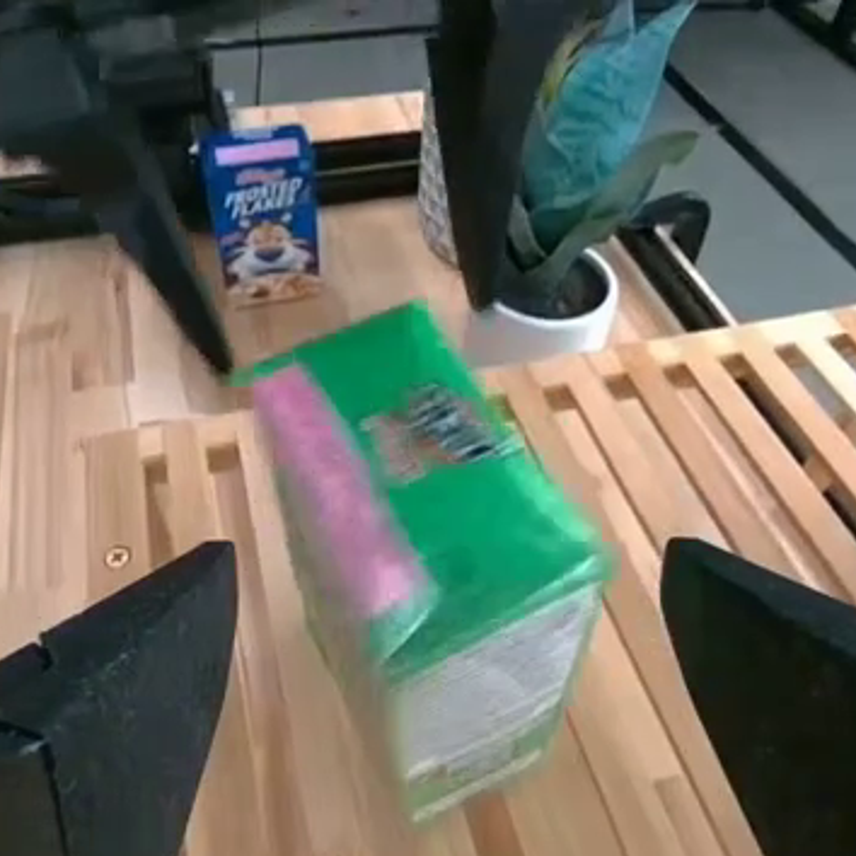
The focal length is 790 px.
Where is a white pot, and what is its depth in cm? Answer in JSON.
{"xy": [506, 339], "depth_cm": 51.5}
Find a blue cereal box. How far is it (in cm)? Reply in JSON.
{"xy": [259, 160], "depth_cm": 52.3}
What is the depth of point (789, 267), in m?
2.065
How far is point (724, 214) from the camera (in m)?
2.220
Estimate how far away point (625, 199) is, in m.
0.426
